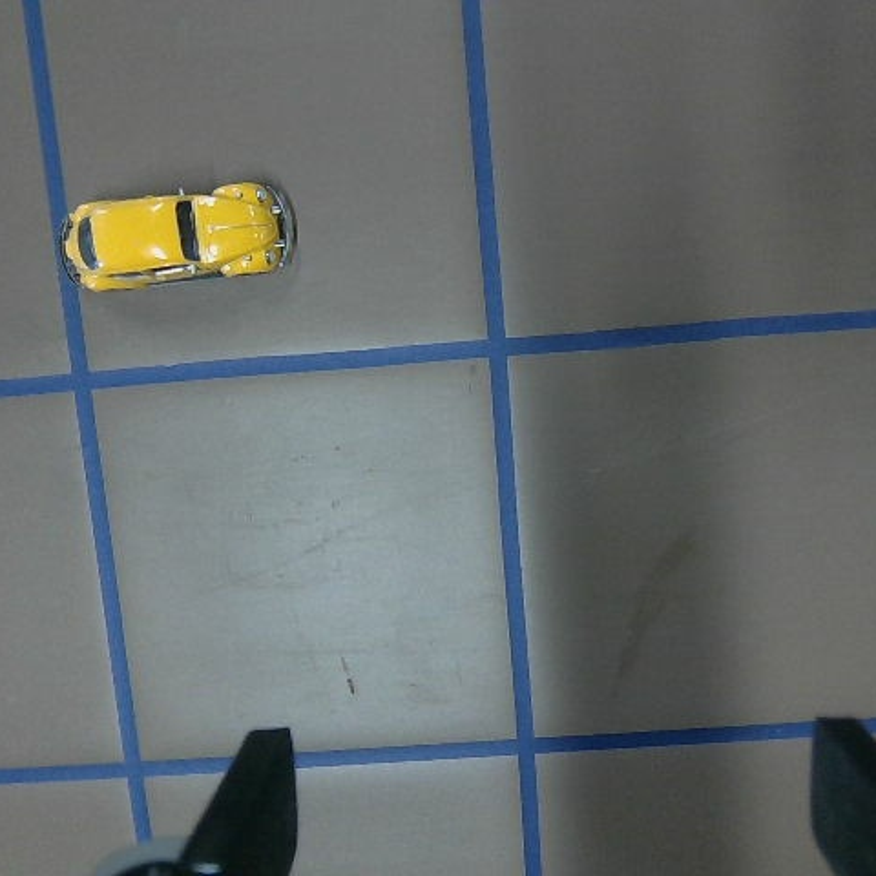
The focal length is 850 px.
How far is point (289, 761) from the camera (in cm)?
14.1
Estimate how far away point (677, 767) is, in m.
0.508
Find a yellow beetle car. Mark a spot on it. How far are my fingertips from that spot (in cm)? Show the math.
Where the fingertips would meet: pixel (546, 744), depth ≈ 16.0 cm
Yellow beetle car: pixel (230, 232), depth ≈ 44.5 cm
Forward = object depth - fingertip depth = 44.5 - 16.0 = 28.5 cm
Right of the fingertips ≈ -14.4 cm
Down from the fingertips ≈ -16.7 cm
Total distance = √(forward² + right² + down²) = √(28.5² + (-14.4)² + (-16.7)²) = 36.0 cm
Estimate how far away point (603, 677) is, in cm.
50.2
